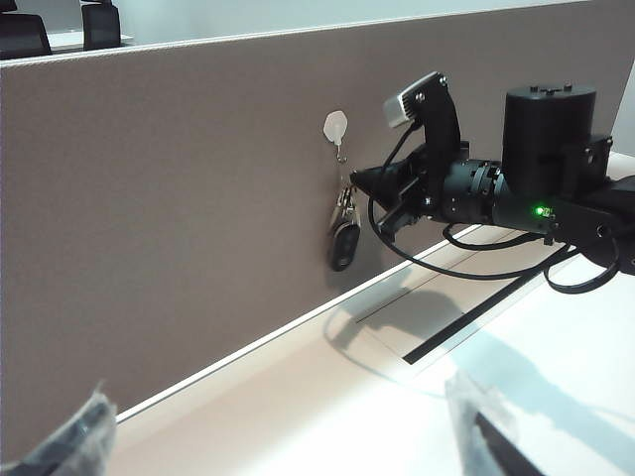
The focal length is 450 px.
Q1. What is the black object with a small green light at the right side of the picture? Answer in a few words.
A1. A robot arm

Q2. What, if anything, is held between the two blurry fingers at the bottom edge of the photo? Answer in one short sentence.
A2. Nothing is held between them.

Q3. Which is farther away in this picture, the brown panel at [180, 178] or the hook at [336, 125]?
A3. The hook

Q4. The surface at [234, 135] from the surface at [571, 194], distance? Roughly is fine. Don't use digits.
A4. Two hundred seventy-four millimetres

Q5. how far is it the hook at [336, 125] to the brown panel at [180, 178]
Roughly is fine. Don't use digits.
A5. One hundred seventy-two millimetres

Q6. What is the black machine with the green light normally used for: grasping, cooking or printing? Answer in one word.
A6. Grasping

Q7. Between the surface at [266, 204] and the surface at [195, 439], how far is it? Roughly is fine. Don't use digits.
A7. Two hundred thirty-nine millimetres

